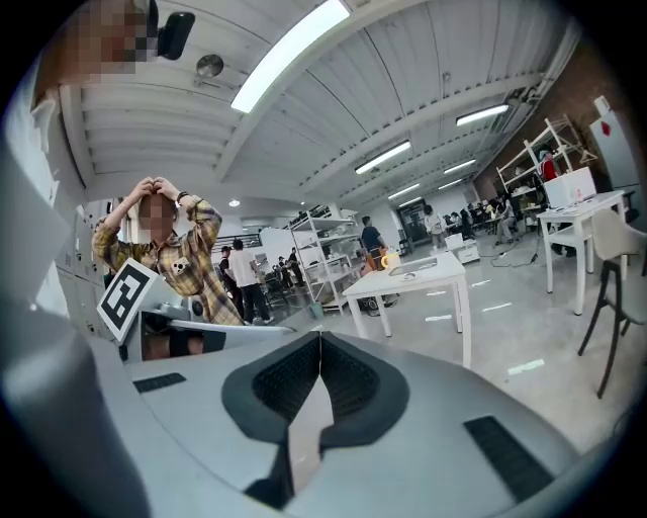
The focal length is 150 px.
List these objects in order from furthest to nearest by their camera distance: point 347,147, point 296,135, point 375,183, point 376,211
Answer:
1. point 376,211
2. point 375,183
3. point 347,147
4. point 296,135

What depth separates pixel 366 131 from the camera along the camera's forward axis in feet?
7.15

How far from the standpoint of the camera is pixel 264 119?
147.6 centimetres

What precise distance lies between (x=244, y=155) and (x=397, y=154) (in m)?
3.42

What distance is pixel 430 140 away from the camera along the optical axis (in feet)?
8.69

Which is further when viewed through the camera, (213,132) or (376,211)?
(376,211)

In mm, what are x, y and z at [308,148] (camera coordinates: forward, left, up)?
(2303, 232, 1850)

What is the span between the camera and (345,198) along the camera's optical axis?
4.95 metres

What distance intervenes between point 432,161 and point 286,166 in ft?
14.54

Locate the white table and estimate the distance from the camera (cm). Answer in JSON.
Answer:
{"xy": [418, 281], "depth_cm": 79.4}

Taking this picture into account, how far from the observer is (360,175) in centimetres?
385.9

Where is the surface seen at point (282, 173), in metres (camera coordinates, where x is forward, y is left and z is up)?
(2.797, 0.798, 1.653)

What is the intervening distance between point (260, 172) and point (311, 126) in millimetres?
1242

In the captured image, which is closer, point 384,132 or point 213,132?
point 213,132

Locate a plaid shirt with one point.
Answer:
[167, 253]

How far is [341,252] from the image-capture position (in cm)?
352.6

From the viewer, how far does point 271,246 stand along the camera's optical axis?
21.829 feet

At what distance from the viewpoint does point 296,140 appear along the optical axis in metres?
2.03

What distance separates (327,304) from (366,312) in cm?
83.5
